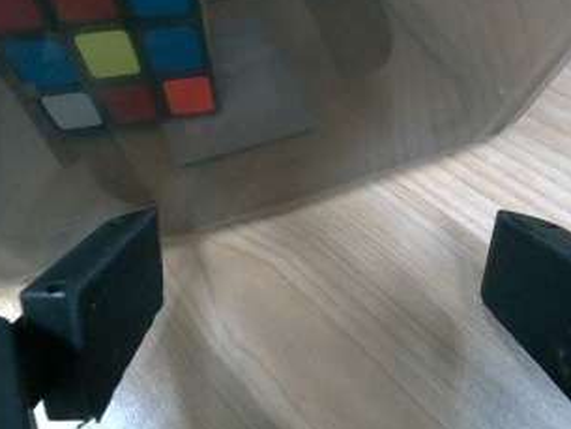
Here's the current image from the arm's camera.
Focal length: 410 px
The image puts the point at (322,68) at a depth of 8.4cm.
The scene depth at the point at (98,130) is 7.8cm.
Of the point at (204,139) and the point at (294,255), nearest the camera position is the point at (204,139).
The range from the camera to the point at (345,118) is 10.1cm.
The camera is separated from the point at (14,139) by 7.3cm.
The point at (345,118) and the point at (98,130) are 5.7cm apart.
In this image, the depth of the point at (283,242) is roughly 12.1cm.
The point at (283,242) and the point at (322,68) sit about 5.4cm from each other.
